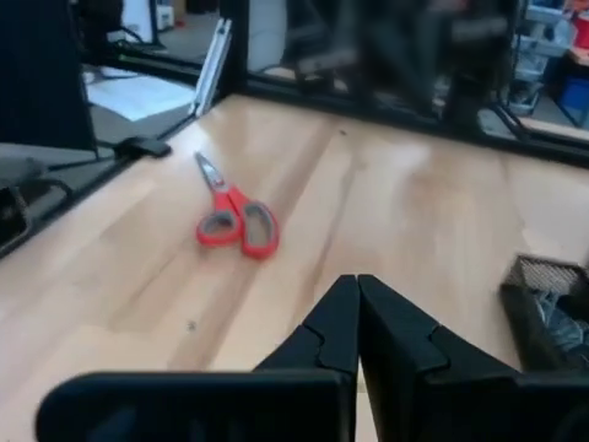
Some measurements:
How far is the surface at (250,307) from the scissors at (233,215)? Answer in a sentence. The surface at (250,307) and the scissors at (233,215) are 0.096 metres apart.
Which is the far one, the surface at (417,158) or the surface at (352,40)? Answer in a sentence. Depth comparison of the surface at (417,158) and the surface at (352,40): the farther is the surface at (417,158).
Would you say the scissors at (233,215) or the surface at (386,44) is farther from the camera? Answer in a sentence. Looking at the scissors at (233,215) and the surface at (386,44), the one further back is the scissors at (233,215).
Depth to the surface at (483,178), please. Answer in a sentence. From where the picture was taken, the surface at (483,178) is about 0.489 metres away.
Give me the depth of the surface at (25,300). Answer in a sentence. The surface at (25,300) appears at a camera distance of 0.283 metres.
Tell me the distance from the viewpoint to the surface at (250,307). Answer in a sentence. From the lens, the surface at (250,307) is about 0.293 metres away.
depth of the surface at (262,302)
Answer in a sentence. The estimated depth of the surface at (262,302) from the camera is 0.298 metres.
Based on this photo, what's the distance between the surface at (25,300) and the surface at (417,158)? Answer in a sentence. The distance of the surface at (25,300) from the surface at (417,158) is about 0.442 metres.
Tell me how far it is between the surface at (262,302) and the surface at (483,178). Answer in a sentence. Measured in 3D, the distance from the surface at (262,302) to the surface at (483,178) is 0.344 metres.
